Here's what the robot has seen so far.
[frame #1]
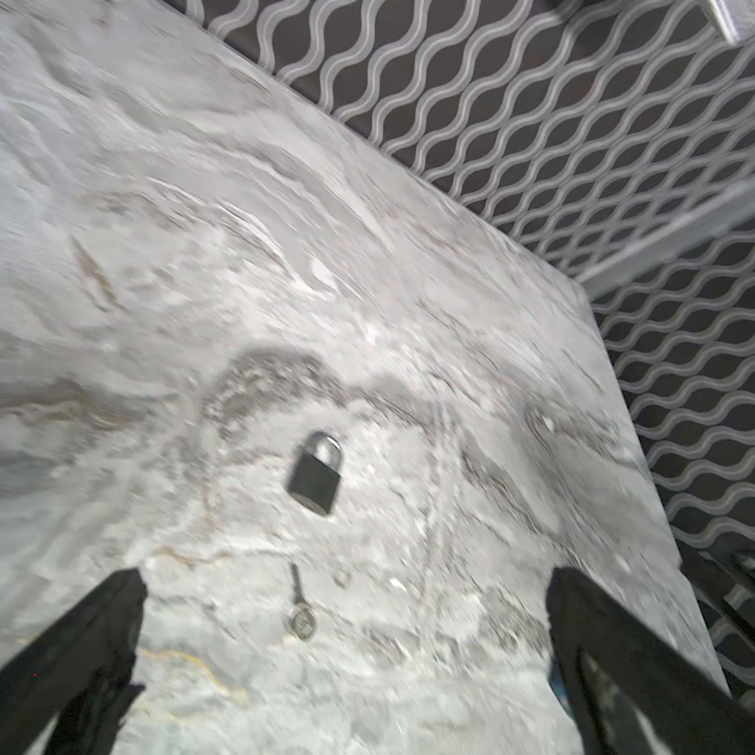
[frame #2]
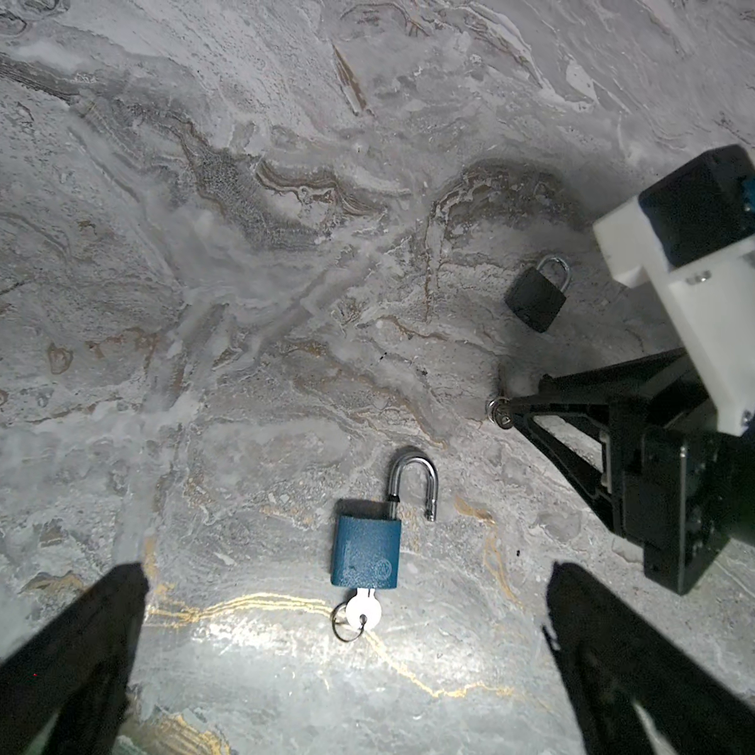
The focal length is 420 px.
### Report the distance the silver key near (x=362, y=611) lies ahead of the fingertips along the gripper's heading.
To be level with the silver key near (x=362, y=611), the gripper must still advance 92mm.

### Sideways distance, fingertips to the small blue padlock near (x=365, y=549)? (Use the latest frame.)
Measured sideways from the fingers, the position of the small blue padlock near (x=365, y=549) is 12mm to the right.

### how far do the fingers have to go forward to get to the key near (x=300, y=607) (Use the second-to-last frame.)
The fingertips would draw level with the key near (x=300, y=607) after a forward move of 105mm.

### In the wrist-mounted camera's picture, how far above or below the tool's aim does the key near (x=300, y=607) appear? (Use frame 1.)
From the hand camera's perspective, the key near (x=300, y=607) is offset from the gripper centerline by 159mm down.

